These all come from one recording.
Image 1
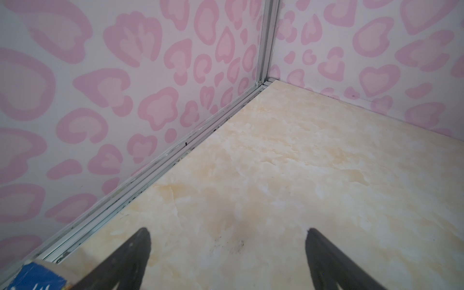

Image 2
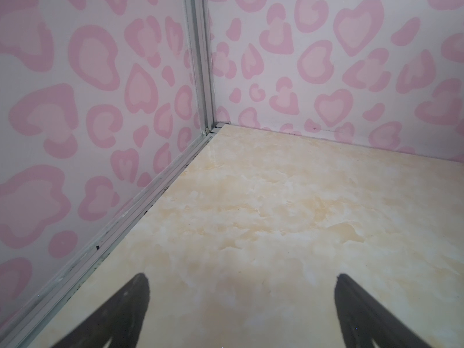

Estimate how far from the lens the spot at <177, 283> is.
20.8cm
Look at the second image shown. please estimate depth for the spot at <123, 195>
34.4cm
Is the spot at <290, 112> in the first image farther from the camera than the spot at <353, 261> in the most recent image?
yes
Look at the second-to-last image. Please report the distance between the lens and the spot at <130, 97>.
27.4cm
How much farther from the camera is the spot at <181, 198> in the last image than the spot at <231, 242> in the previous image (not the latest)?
8.4cm
